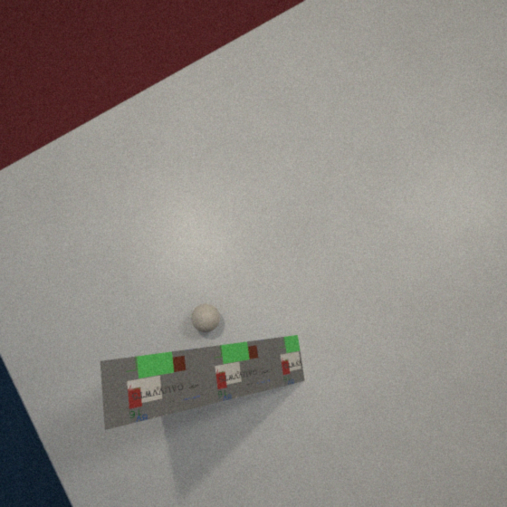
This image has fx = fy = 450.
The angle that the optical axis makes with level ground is 79°.
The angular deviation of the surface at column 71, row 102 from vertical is 90°.
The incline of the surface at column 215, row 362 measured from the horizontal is 46°.
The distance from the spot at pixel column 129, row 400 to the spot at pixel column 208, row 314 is 5 inches.
